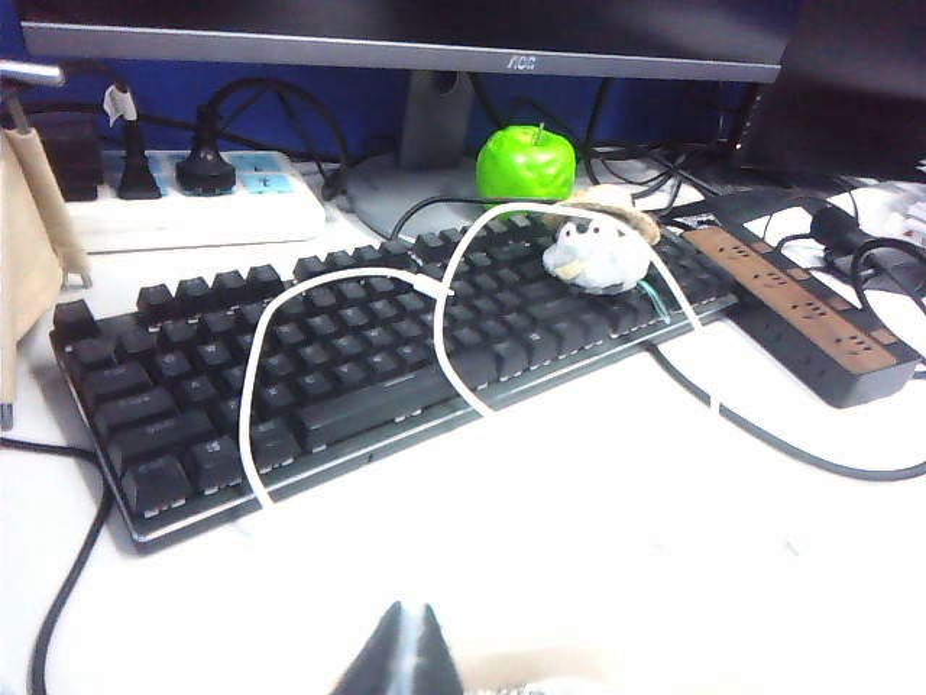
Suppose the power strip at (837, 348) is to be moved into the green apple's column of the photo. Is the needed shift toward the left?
Yes

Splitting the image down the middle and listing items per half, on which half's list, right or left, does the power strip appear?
Right

